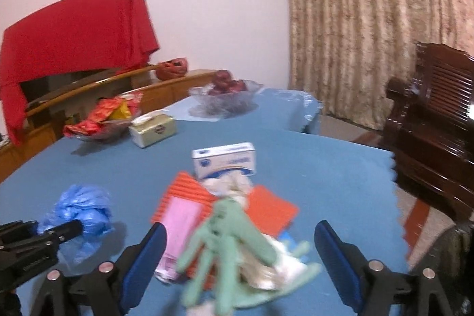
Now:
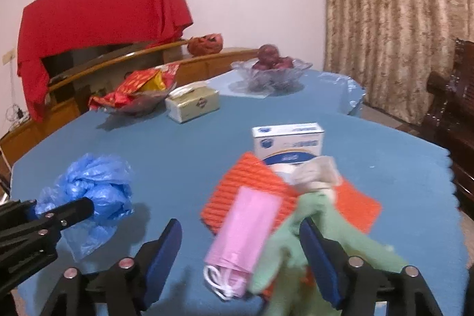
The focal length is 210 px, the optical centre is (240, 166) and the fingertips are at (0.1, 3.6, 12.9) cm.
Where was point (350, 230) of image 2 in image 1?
[245, 227]
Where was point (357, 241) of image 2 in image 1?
[245, 234]
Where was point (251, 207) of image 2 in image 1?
[179, 212]
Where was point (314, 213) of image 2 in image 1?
[219, 214]
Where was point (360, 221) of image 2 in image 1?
[270, 220]
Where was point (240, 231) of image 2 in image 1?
[172, 230]
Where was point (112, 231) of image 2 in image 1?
[97, 245]
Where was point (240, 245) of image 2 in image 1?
[171, 240]
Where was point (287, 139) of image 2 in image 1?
[223, 158]
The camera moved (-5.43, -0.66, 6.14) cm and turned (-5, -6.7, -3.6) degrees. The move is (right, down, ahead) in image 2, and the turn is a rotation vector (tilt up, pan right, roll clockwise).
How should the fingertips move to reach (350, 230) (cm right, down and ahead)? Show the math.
In image 1: (245, 227)
Lens distortion: too large to triangulate
Estimated depth ≈ 12.3 cm
Right of the camera ≈ 7.4 cm
Down from the camera ≈ 4.4 cm
From the fingertips = (right, down, depth) - fingertips = (7.4, 4.4, 12.3) - (0.1, 3.6, 12.9) = (7.3, 0.8, -0.6) cm
Would closing now pinch that exact spot? no
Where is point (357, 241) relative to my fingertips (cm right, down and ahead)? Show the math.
In image 1: (245, 234)
Lens distortion: too large to triangulate
Estimated depth ≈ 11.1 cm
Right of the camera ≈ 7.4 cm
Down from the camera ≈ 4.7 cm
From the fingertips = (right, down, depth) - fingertips = (7.4, 4.7, 11.1) - (0.1, 3.6, 12.9) = (7.3, 1.1, -1.8) cm
Would closing now pinch that exact spot? no
